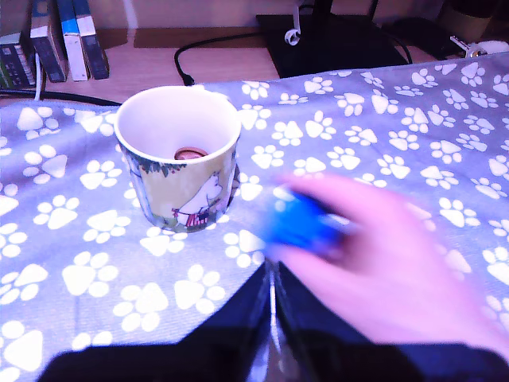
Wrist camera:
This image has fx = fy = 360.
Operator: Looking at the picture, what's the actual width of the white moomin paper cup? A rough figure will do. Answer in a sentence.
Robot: Width-wise, the white moomin paper cup comes in at 75 millimeters.
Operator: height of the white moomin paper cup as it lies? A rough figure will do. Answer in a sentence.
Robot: The white moomin paper cup stands 81 millimeters high.
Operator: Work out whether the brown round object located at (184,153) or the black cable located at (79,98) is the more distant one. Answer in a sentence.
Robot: Comparing the black cable located at (79,98) and the brown round object located at (184,153), the more distant object is the black cable.
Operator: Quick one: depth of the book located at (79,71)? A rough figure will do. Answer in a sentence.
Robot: The estimated depth of the book located at (79,71) from the camera is 394 millimeters.
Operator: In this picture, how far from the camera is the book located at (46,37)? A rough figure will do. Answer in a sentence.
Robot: The scene depth at the book located at (46,37) is 360 millimeters.
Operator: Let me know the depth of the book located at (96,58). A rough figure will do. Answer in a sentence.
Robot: The range from the camera to the book located at (96,58) is 391 millimeters.
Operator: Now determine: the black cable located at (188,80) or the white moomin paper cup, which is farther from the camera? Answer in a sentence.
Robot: Between the black cable located at (188,80) and the white moomin paper cup, the more distant from the lens is the black cable.
